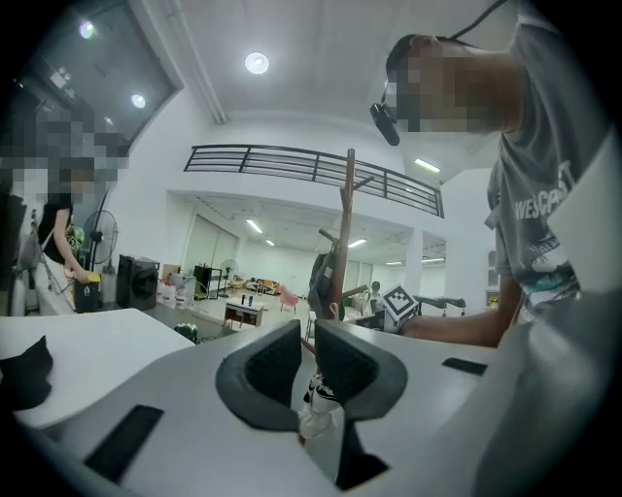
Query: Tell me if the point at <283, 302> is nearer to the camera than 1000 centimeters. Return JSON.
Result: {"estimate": true}
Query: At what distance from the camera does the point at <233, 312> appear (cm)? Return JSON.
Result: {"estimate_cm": 224.3}
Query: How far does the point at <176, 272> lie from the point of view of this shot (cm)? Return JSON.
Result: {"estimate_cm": 293.5}
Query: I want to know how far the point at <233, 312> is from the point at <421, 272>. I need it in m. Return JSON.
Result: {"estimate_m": 3.496}
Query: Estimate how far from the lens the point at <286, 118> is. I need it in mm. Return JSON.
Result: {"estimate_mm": 3035}
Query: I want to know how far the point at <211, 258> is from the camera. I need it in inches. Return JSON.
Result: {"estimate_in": 187.4}
